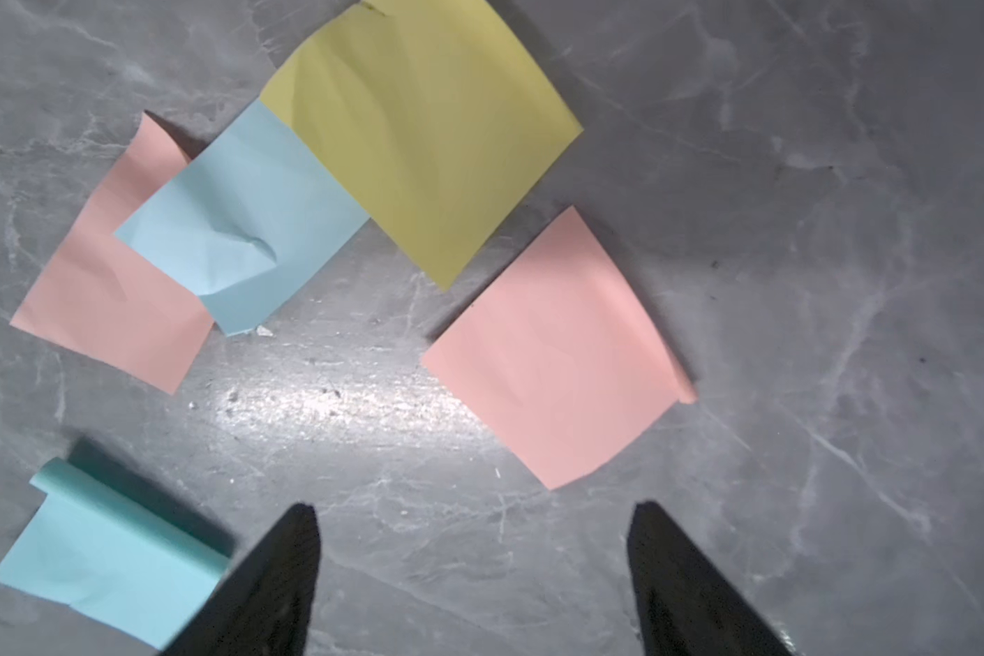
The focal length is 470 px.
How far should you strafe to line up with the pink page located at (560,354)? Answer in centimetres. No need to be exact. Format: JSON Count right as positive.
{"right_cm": 3}
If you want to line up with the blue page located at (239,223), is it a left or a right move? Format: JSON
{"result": "left"}
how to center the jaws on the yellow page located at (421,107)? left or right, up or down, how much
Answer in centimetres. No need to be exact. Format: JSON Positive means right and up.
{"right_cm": -1, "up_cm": 6}
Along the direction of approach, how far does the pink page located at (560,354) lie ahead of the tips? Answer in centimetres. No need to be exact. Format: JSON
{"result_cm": 7}
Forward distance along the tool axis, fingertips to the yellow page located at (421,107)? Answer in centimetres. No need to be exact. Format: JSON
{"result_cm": 9}
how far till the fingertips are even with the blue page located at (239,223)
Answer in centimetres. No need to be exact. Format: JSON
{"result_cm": 8}
